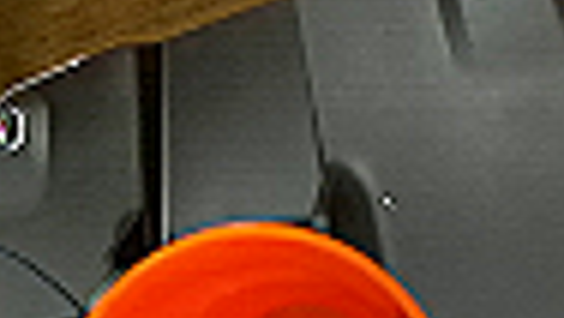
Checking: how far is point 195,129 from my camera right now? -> 23 in.
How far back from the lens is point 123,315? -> 5 in.
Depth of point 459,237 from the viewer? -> 16 in.
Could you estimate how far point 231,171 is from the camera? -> 21 in.
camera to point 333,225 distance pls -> 17 in.
